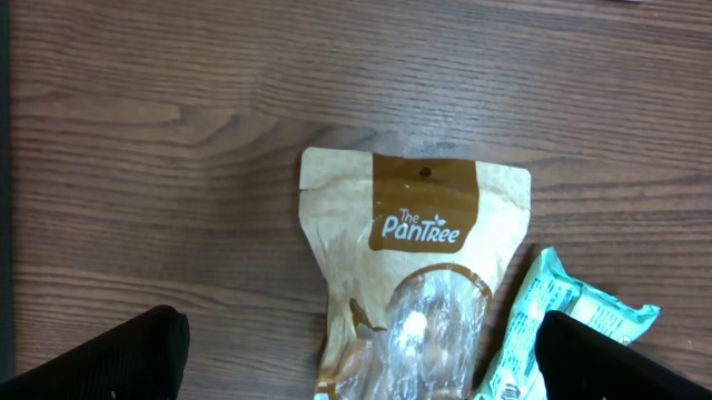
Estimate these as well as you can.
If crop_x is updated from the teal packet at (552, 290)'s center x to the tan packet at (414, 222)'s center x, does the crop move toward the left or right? Left
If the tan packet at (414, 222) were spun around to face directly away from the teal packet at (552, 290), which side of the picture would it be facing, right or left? Left
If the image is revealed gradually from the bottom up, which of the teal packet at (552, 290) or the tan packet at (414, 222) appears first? The teal packet
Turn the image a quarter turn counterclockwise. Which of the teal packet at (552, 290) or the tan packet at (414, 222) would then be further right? The teal packet
